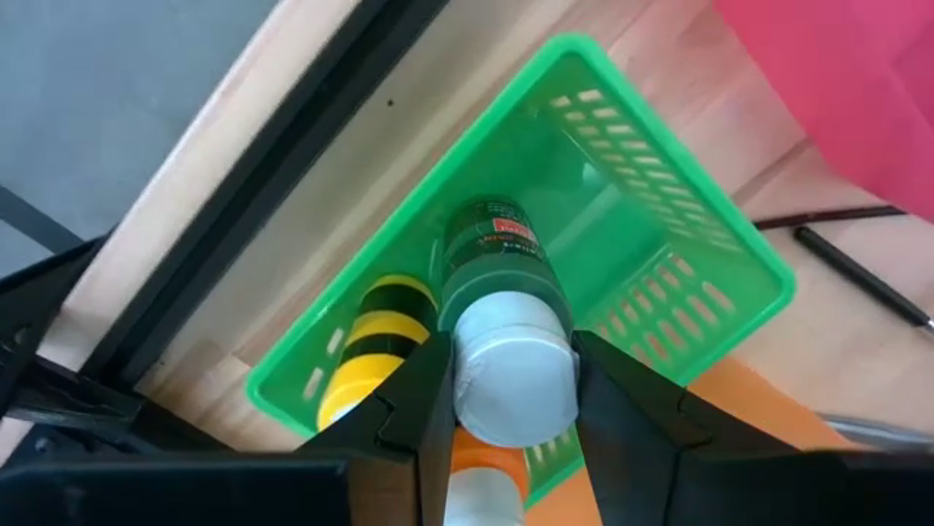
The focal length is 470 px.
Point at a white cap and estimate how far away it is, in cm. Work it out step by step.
Pixel: (514, 373)
Opposite edges: (515, 292), (515, 446)
Apparent size = 446 - 292 = 154 px
Real size ≈ 3.2 cm
Depth = focal length × real size / apparent size = 470 × 3.2 / 154 = 9.8 cm
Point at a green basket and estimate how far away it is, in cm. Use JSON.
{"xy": [676, 278], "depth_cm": 18.7}
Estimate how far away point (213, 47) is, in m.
0.91
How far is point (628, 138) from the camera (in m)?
0.14
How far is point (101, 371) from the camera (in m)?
0.19
